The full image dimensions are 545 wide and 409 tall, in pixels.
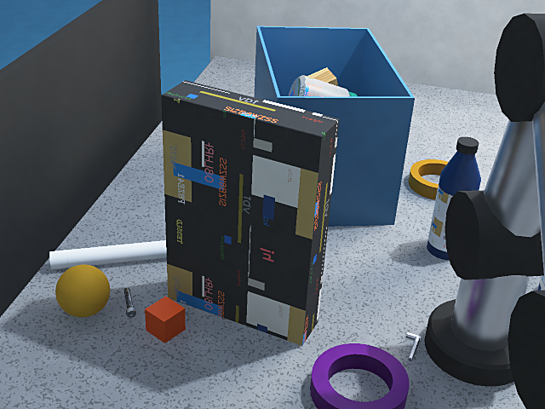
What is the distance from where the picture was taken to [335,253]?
1.111 m

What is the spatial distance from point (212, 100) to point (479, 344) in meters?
0.431

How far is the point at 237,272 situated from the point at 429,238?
0.343 meters

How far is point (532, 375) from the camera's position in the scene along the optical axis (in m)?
0.569

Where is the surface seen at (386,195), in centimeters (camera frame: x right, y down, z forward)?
(17.7, -1.4, 115.3)

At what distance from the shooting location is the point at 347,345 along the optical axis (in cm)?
90.8

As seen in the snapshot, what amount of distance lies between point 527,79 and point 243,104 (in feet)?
1.026

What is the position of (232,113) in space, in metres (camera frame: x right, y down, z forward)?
(-0.043, -0.099, 0.818)

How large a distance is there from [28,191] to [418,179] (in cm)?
66.3

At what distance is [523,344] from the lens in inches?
22.95

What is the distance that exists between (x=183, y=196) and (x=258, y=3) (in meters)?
0.887

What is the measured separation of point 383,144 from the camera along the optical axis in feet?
3.619

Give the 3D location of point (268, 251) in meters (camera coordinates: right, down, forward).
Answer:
(-0.004, 0.056, 0.888)

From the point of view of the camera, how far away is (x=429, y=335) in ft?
3.025

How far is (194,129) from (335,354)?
315 mm

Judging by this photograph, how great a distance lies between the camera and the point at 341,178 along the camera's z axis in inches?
44.35

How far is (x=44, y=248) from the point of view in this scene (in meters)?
1.375

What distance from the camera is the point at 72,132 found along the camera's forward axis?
141.3 centimetres
